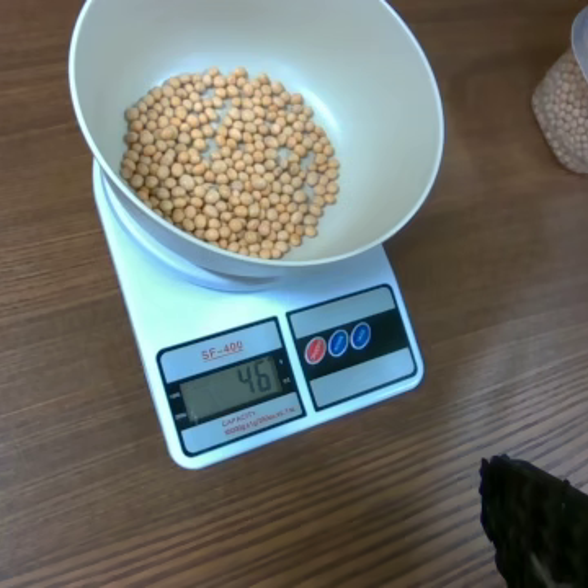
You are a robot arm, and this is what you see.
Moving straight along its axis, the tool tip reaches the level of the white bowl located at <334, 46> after 0.242 m.
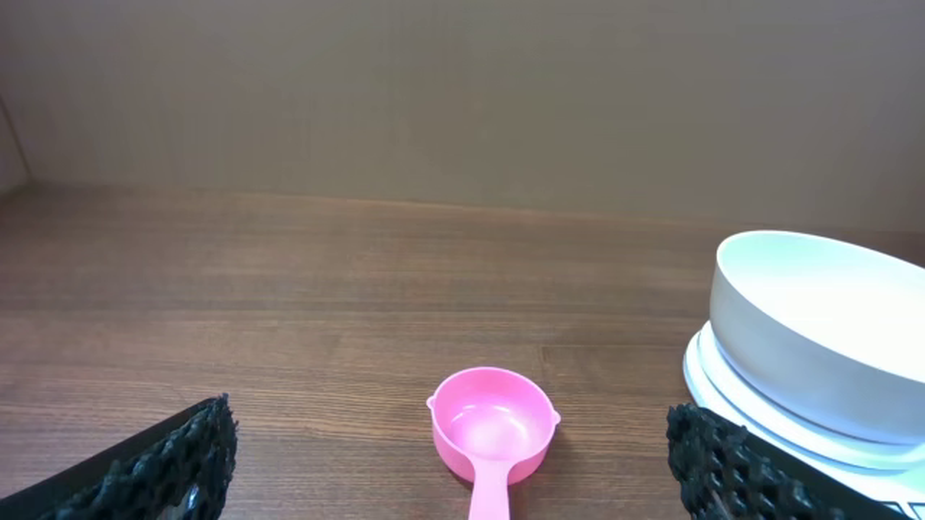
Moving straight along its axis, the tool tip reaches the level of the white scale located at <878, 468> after 0.116 m.
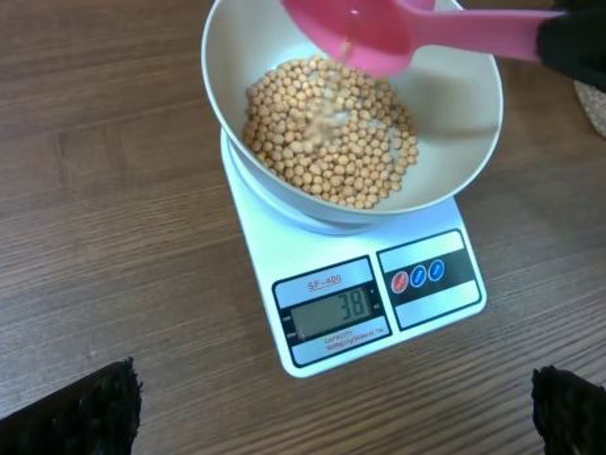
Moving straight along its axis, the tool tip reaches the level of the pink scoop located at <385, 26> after 0.151 m.
